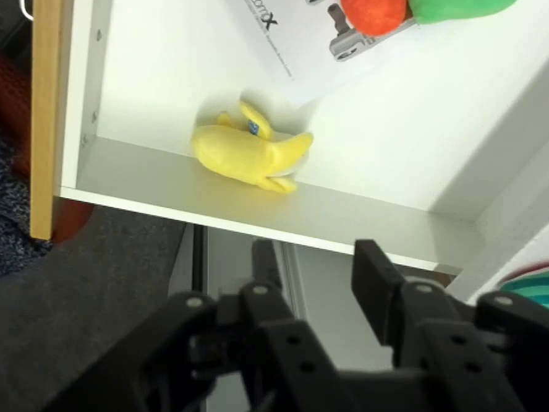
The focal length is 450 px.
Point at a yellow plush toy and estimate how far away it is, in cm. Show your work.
Pixel: (249, 156)
Opposite edges: (199, 126), (301, 162)
Size in pixels = sqrt((301 - 199)^2 + (162 - 126)^2) = 108 px
Physical size ≈ 11.0 cm
Distance from the camera = focal length * physical size / size in pixels = 450 * 11.0 / 108 = 45.8 cm
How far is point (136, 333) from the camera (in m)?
0.107
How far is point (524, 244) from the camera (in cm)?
39.1
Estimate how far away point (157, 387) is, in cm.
9.7
